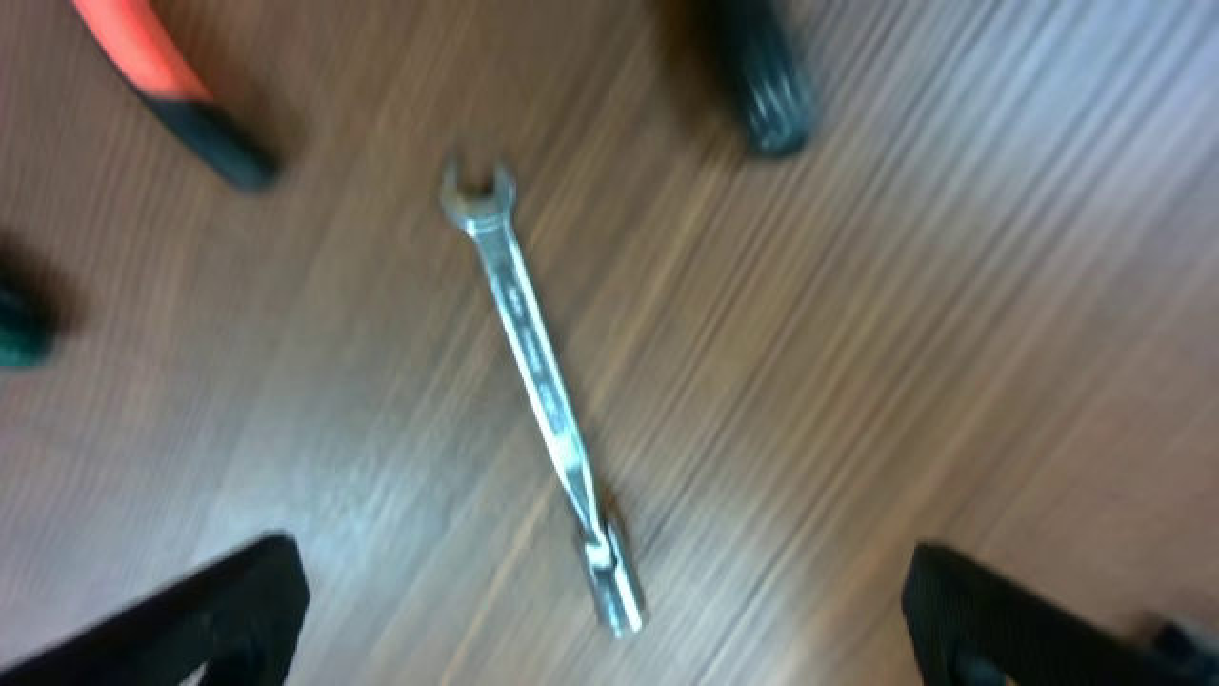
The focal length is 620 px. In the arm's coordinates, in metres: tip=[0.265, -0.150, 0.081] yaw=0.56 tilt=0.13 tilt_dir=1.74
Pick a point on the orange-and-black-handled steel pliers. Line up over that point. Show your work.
Orange-and-black-handled steel pliers: pixel (155, 84)
Going straight down, the gripper lands at: (588, 361)
Gap right in the image: about -0.103 m
Gap up in the image: about 0.075 m
Image right, in the arm's axes = (cos(yaw), sin(yaw)) = (cos(0.56), sin(0.56)) = (0.847, 0.531)
Image up, in the arm's axes = (-sin(yaw), cos(yaw)) = (-0.531, 0.847)
Move = gap right * image right + gap up * image up = -0.103 * (0.847, 0.531) + 0.075 * (-0.531, 0.847) = (-0.127, 0.009) m
New position = tip + move = (0.265, -0.150) + (-0.127, 0.009) = (0.138, -0.141) m
Distance to move = sqrt((-0.127)^2 + 0.009^2) = 0.127 m
Lined up before the move (within 0.02 m)? 0.127 >= 0.02, so no
